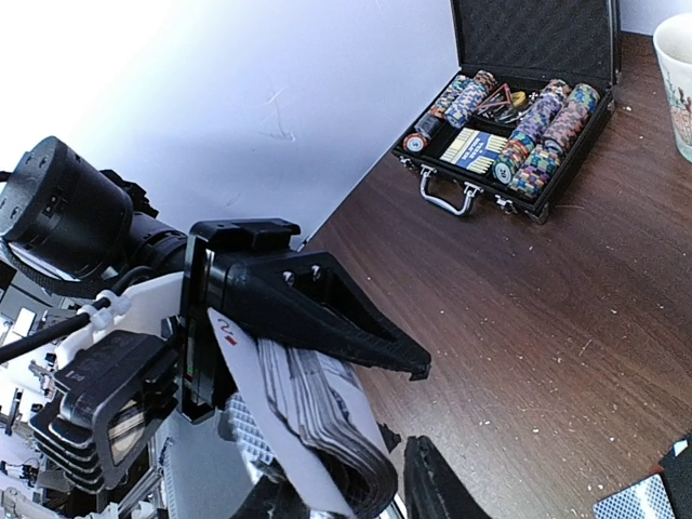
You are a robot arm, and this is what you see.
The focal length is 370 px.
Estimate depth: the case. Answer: 0.425 m
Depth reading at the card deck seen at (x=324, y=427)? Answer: 0.092 m
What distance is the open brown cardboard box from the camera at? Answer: Not in view
